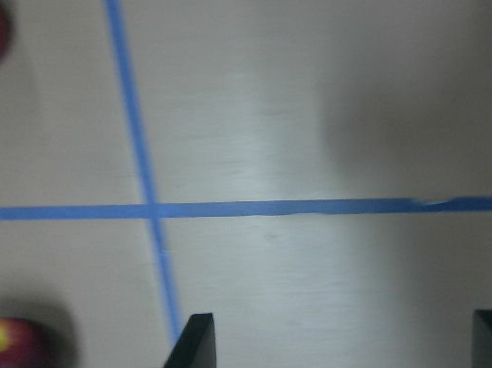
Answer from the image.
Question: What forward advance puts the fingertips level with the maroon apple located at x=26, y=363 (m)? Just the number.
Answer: 0.155

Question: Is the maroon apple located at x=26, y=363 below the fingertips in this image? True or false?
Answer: true

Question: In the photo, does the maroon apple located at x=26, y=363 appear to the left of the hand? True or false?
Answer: true

